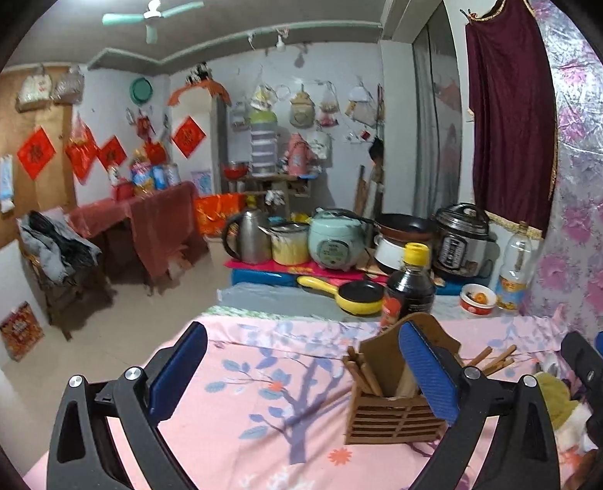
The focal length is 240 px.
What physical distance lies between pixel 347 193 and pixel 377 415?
226.8cm

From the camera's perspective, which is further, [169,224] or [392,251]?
[169,224]

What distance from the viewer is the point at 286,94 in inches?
81.49

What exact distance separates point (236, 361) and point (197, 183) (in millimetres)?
2171

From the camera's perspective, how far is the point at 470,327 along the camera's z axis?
46.8 cm

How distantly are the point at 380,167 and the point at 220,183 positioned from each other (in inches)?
62.76

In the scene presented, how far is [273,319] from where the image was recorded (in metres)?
0.584

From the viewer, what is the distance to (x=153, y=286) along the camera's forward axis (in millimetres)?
1659

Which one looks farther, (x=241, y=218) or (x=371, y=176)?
(x=371, y=176)

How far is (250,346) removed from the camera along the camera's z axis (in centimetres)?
47.7

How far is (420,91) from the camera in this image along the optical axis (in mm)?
1669

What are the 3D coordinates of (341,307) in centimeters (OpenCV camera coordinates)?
(11.2, 17.3, 64.4)

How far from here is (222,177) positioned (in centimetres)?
230.8

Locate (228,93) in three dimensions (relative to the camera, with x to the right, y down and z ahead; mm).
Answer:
(-795, -1667, 2139)

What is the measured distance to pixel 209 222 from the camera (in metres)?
1.922

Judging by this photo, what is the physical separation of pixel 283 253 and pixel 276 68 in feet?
7.066

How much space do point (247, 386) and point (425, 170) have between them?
2222mm

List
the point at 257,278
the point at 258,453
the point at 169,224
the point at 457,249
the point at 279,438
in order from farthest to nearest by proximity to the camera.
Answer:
the point at 169,224 > the point at 257,278 > the point at 457,249 > the point at 279,438 > the point at 258,453

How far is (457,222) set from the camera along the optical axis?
76.8cm

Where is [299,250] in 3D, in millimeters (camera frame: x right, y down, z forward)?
(-8, 21, 943)

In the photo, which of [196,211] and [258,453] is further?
[196,211]

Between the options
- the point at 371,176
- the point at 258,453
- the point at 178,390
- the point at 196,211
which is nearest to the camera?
the point at 178,390

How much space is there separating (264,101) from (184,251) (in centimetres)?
167.5
